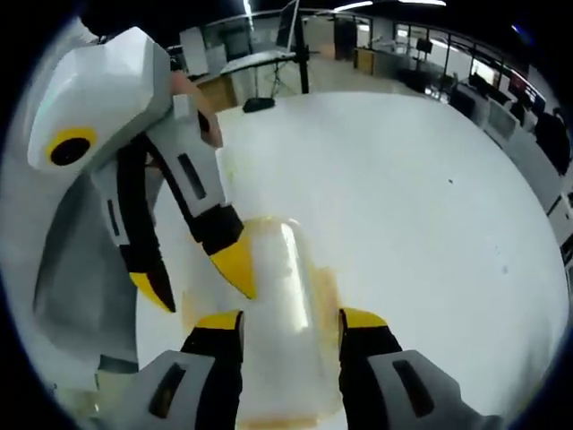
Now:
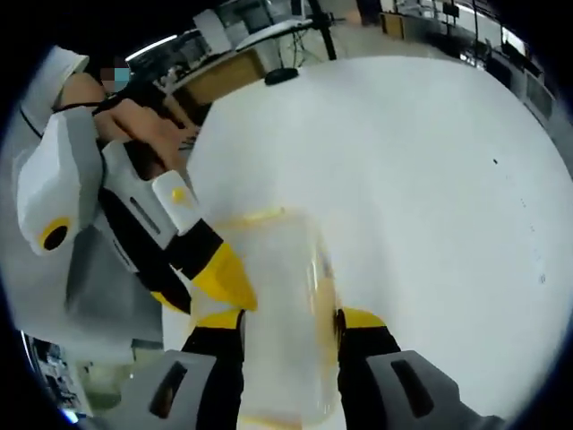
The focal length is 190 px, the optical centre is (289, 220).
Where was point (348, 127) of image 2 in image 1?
[322, 153]
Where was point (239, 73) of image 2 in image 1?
[215, 97]
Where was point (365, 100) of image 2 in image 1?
[337, 130]
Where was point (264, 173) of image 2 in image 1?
[245, 190]
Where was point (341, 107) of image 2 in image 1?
[315, 136]
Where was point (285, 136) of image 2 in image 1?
[264, 158]
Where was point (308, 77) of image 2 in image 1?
[284, 107]
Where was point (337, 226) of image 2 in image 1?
[317, 235]
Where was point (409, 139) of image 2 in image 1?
[376, 163]
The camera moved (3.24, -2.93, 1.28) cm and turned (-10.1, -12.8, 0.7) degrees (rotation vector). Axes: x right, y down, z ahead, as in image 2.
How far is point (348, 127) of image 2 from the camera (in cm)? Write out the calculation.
Match in image 1: (322, 153)
Lens distortion: too large to triangulate
Depth by eye ≈ 26.9 cm
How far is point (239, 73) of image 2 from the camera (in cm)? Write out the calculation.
Match in image 1: (215, 97)
Lens distortion: too large to triangulate
Depth by eye ≈ 141.0 cm
